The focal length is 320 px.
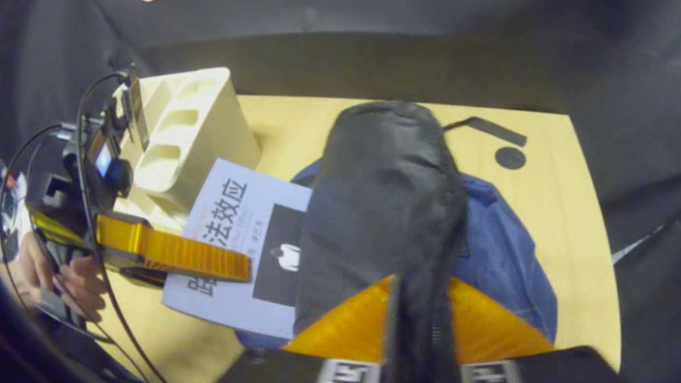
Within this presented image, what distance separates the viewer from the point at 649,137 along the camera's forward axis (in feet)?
1.258

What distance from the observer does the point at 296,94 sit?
0.736 metres

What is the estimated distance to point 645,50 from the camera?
0.281 m

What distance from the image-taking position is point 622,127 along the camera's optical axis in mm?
415

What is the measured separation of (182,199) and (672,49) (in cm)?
80.7

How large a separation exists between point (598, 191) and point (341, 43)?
0.677 metres

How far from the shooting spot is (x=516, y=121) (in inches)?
20.86

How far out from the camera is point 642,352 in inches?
17.26

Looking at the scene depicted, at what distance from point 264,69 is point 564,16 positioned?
25.13 inches

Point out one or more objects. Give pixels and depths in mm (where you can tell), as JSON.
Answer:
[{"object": "bookshelf", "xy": [188, 131], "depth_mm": 459}, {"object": "pale-covered book", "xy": [238, 241]}]

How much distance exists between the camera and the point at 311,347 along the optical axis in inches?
3.56

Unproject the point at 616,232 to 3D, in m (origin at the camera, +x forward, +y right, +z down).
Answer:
(0.600, 0.711, 0.144)

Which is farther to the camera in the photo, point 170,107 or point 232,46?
point 232,46

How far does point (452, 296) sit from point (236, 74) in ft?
2.630

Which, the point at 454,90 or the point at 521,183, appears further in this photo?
the point at 454,90

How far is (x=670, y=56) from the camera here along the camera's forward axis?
25.2 centimetres

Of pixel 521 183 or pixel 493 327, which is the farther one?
pixel 521 183

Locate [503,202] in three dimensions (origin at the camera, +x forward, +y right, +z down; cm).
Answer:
(38.0, 21.3, 1.8)
